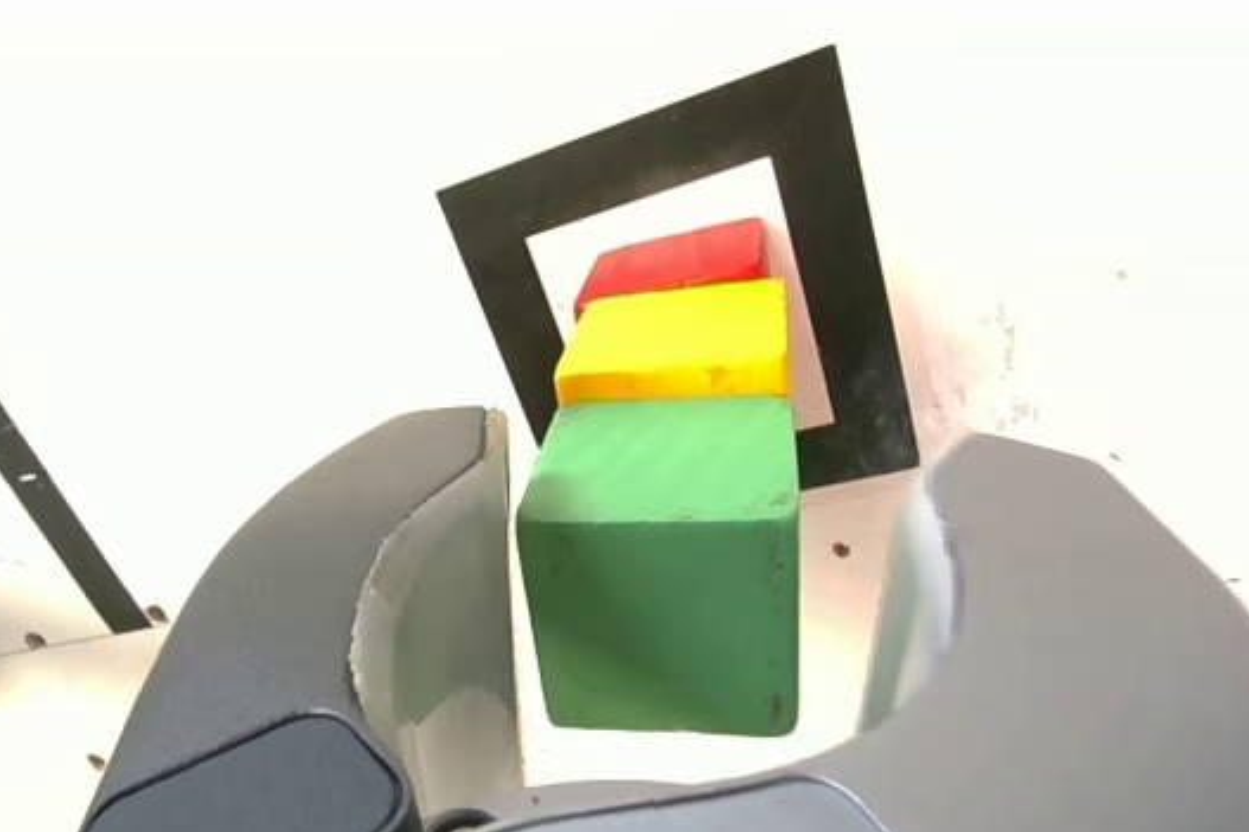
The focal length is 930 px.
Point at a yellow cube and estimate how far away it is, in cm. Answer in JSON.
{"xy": [700, 342], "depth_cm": 16.2}
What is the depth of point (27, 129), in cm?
25.1
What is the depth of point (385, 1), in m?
0.213
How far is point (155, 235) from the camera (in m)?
0.258
